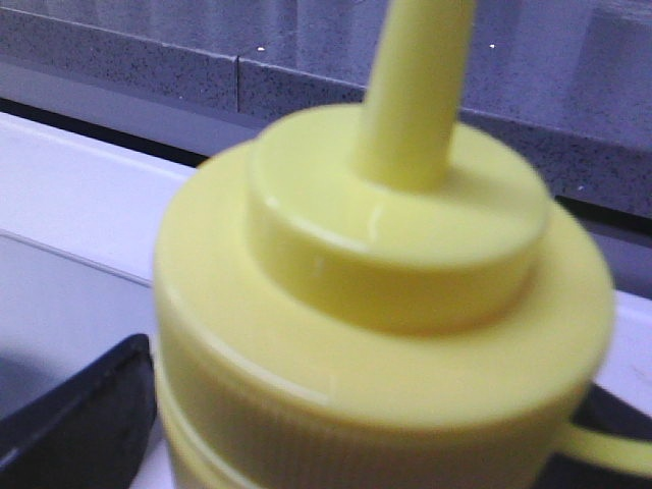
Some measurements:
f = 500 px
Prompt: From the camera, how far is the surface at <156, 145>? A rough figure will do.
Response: roughly 423 mm

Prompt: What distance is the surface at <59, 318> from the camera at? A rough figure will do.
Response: roughly 219 mm

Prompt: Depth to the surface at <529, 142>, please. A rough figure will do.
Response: roughly 294 mm

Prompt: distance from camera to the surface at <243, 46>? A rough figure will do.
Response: roughly 364 mm

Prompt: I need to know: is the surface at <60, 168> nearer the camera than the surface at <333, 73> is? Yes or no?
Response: no

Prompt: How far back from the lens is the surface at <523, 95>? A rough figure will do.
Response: roughly 330 mm

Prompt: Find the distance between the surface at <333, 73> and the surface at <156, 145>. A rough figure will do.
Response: roughly 175 mm

